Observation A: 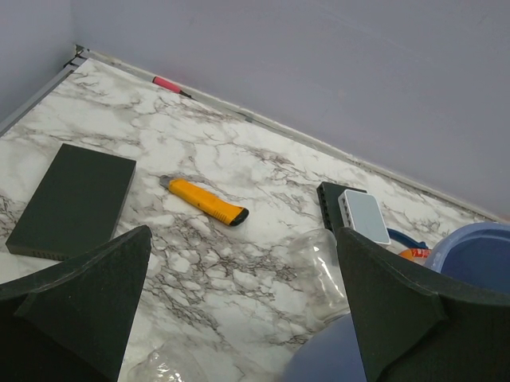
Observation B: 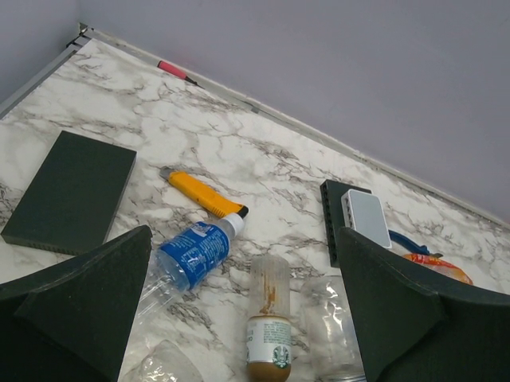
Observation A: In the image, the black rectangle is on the left.
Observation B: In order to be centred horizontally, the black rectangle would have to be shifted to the right.
